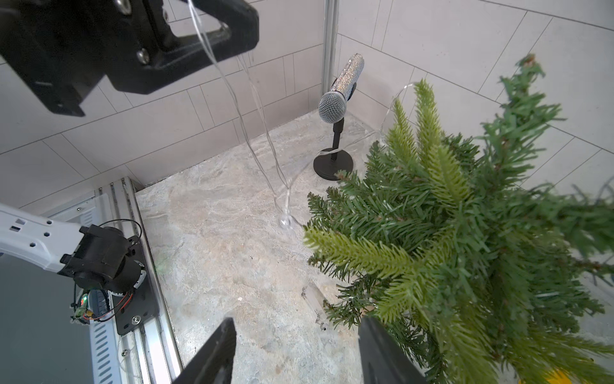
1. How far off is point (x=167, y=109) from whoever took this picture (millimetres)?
It's roughly 602 millimetres from the lens.
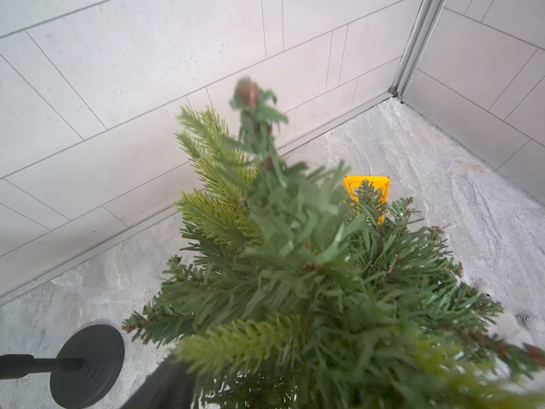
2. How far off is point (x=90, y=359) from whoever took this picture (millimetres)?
It's roughly 358 millimetres from the lens.
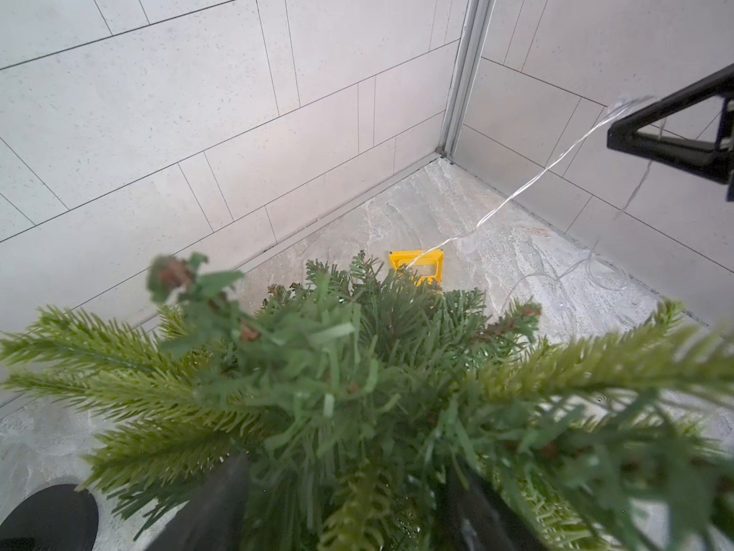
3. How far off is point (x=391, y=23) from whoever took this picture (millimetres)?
It's roughly 466 millimetres from the lens.
